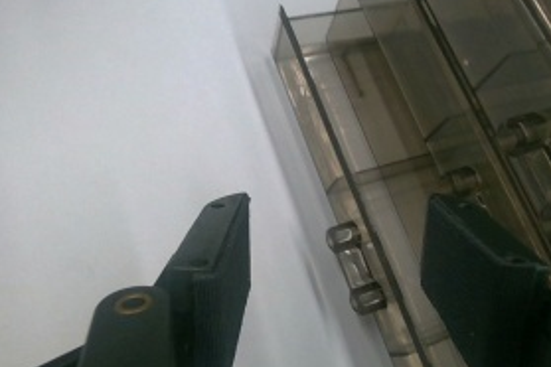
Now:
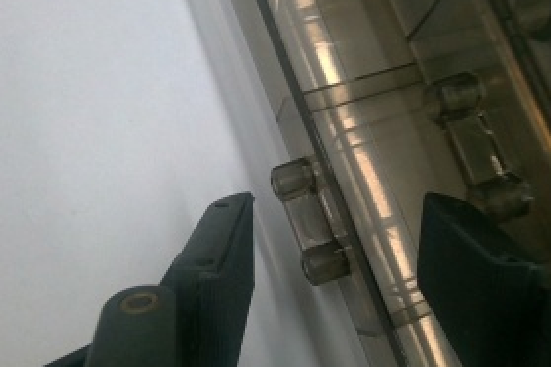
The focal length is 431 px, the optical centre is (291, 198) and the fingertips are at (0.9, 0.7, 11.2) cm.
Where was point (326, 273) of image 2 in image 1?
[369, 306]
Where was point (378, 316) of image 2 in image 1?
[410, 338]
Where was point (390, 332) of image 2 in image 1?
[420, 350]
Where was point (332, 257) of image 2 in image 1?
[373, 294]
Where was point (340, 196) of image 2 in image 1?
[380, 247]
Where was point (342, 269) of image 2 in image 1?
[381, 303]
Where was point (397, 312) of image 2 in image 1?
[428, 334]
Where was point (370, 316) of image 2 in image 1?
[403, 339]
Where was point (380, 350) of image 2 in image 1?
[410, 366]
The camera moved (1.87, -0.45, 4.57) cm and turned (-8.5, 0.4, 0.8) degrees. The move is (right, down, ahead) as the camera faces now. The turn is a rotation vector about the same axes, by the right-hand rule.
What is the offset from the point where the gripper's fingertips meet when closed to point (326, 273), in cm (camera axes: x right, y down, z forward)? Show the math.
In image 1: (369, 306)
Lens distortion: small
Corrected for the turn = (369, 306) rotated by (8.5, -0.4, -0.8) degrees = (365, 239)
Disparity in x = 365 - 326 = 39 px
Pixels from centre = 365 - 291 = 74 px
Depth = (focal length · move right - pixels from centre · move ahead) / disparity = (431 · 1.87 - 74 · 4.57) / 39 = (805.97 - 338.18) / 39 = 467.79 / 39 = 12.0 cm
Right of the camera = (x - centre x) · depth / focal length = (326 - 291) · 12.0 / 431 = 1.0 cm
Down from the camera = (y - centre y) · depth / focal length = (273 - 198) · 12.0 / 431 = 2.1 cm
Offset = (right, down, depth) - fingertips = (1.0, 2.1, 12.0) - (0.9, 0.7, 11.2) = (0.1, 1.4, 0.8) cm
If I closed now, would that point be between the fingertips? maybe
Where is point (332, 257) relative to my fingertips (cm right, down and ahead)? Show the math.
In image 1: (373, 294)
Lens distortion: small
Corrected for the turn = (373, 294) rotated by (8.5, -0.4, -0.8) degrees = (369, 227)
Disparity in x = 369 - 332 = 37 px
Pixels from centre = 369 - 291 = 78 px
Depth = (focal length · move right - pixels from centre · move ahead) / disparity = (431 · 1.87 - 78 · 4.57) / 37 = (805.97 - 356.46) / 37 = 449.51 / 37 = 12.1 cm
Right of the camera = (x - centre x) · depth / focal length = (332 - 291) · 12.1 / 431 = 1.2 cm
Down from the camera = (y - centre y) · depth / focal length = (257 - 198) · 12.1 / 431 = 1.7 cm
Offset = (right, down, depth) - fingertips = (1.2, 1.7, 12.1) - (0.9, 0.7, 11.2) = (0.3, 1.0, 0.9) cm
If I closed now, would that point be between the fingertips? maybe
